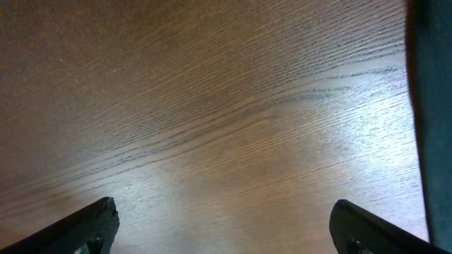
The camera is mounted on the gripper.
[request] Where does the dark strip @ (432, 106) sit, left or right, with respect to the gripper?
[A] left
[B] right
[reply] B
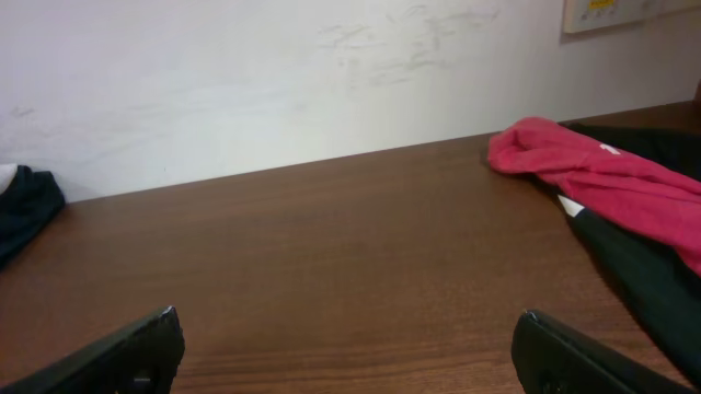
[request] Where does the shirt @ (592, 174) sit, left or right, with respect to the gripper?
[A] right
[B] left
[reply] A
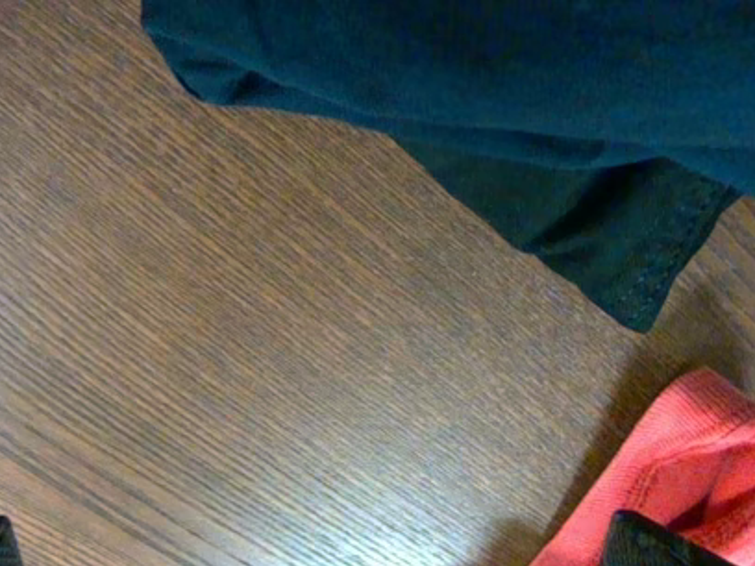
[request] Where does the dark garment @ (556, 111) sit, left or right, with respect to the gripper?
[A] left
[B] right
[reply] B
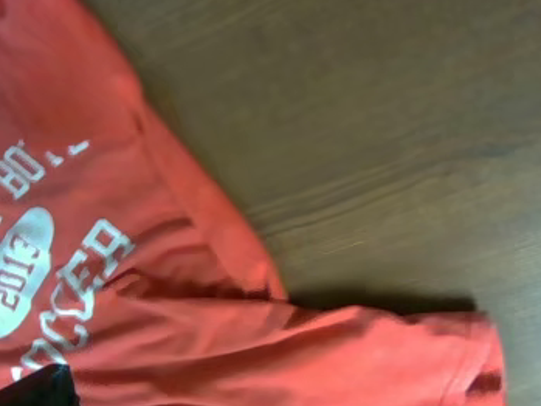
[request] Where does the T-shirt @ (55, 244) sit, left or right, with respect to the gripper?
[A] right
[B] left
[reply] B
